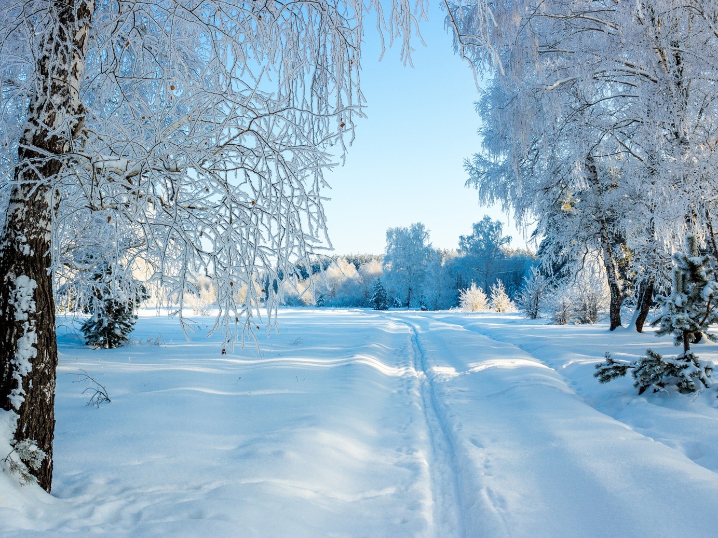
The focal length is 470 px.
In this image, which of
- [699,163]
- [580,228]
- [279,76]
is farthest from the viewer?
[580,228]

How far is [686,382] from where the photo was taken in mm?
5776

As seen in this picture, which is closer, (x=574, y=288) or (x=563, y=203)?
(x=563, y=203)

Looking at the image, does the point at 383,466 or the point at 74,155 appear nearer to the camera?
the point at 74,155

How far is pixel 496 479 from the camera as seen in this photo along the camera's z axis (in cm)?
376

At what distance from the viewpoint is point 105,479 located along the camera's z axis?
132 inches

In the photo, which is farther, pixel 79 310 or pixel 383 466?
pixel 79 310

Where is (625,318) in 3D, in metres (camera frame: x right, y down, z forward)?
(11.70, 2.17, 21.08)

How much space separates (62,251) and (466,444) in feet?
14.6

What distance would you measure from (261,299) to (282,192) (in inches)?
30.0

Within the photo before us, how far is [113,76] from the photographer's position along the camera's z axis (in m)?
3.19

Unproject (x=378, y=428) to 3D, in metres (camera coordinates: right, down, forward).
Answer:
(0.20, 1.74, 5.16)

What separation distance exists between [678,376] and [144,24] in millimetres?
6765

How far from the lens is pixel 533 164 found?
12.9 m

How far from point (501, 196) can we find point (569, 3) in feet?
22.6

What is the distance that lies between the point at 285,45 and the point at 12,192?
2.17 meters

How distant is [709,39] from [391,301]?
148ft

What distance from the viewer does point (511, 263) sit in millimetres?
58518

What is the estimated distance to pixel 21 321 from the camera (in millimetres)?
2892

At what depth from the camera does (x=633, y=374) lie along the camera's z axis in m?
6.09

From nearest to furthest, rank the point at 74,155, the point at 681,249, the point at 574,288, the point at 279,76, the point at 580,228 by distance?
1. the point at 74,155
2. the point at 279,76
3. the point at 681,249
4. the point at 580,228
5. the point at 574,288

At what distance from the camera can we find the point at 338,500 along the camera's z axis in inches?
134

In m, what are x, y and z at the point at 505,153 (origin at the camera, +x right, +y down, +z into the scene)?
(4.54, -3.59, 14.65)
